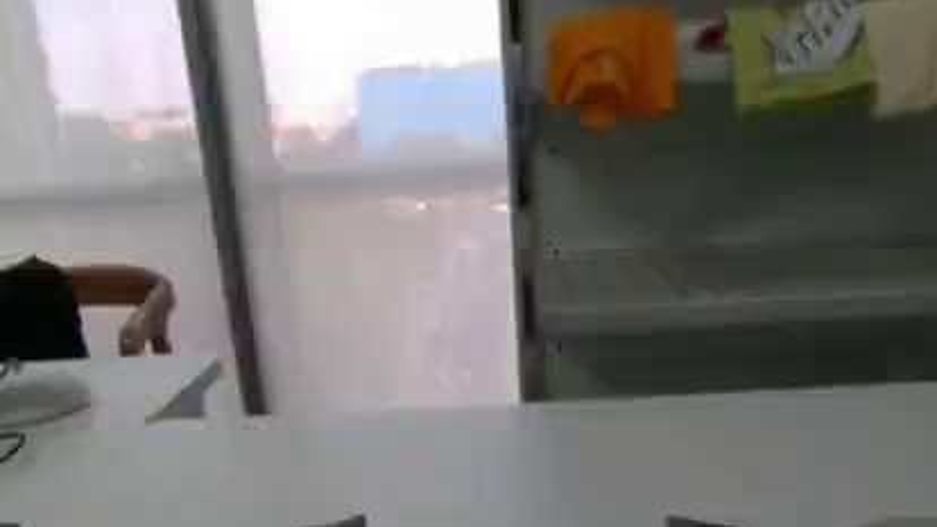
Tell me how wide the cloth at <614, 48> is. I need it in cm. Number only. -> 17.8
